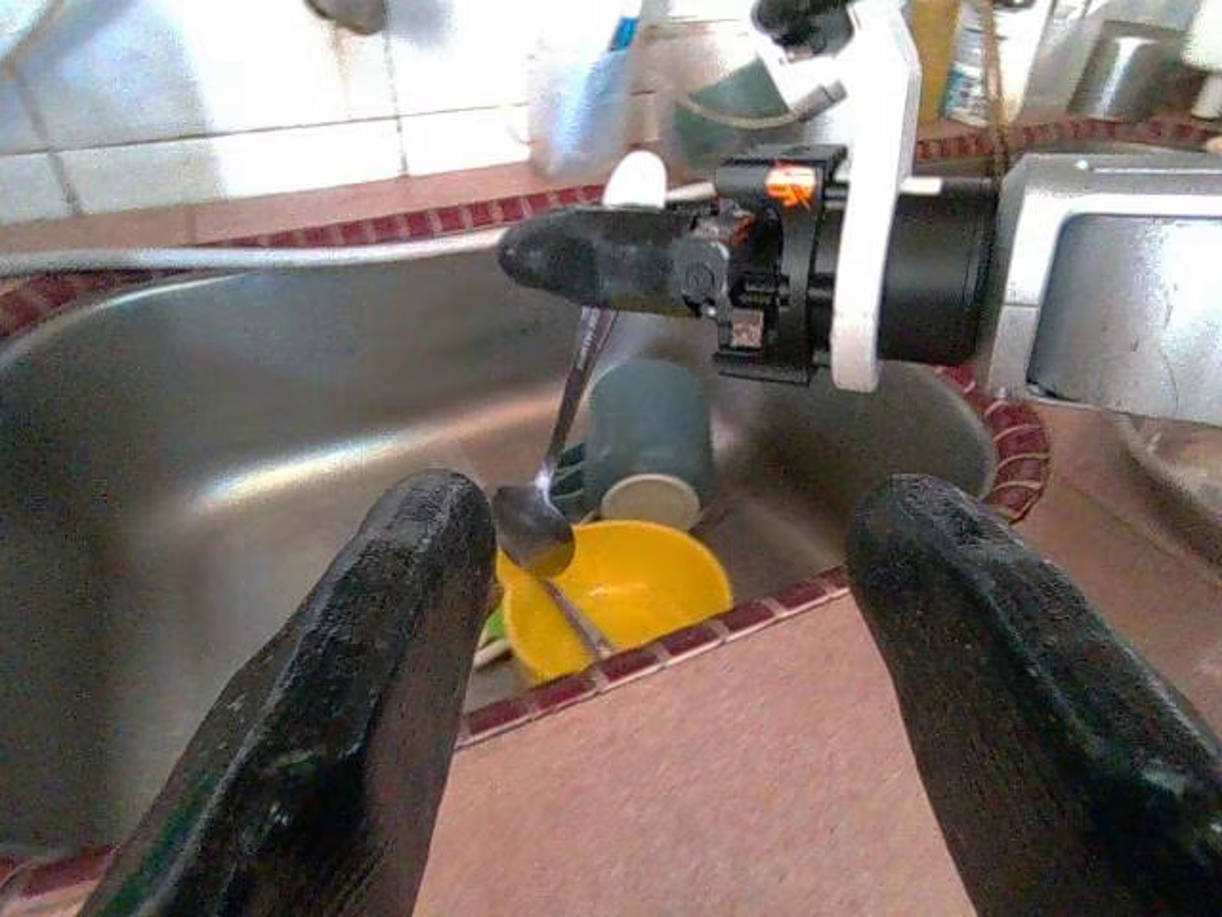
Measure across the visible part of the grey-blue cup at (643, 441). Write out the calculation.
Real size ≈ 7.2 cm
Edge pixels: (589, 437), (711, 447)
Apparent size = sqrt((711 - 589)^2 + (447 - 437)^2) = 122 px
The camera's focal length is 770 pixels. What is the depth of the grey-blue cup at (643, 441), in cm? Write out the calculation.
Distance from the camera = focal length * real size / apparent size = 770 * 7.2 / 122 = 45.4 cm
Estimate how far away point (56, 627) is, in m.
0.312
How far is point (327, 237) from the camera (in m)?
0.436
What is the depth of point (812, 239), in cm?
19.2
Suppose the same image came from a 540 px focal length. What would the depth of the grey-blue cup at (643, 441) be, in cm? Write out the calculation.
Distance from the camera = focal length * real size / apparent size = 540 * 7.2 / 122 = 31.9 cm
